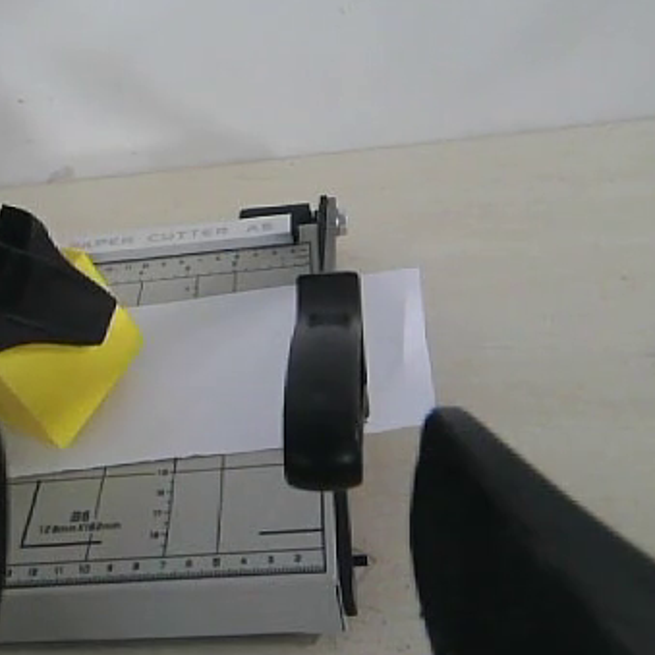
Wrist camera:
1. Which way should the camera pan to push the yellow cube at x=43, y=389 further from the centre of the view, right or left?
right
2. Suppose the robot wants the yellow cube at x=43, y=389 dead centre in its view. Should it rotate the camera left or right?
left
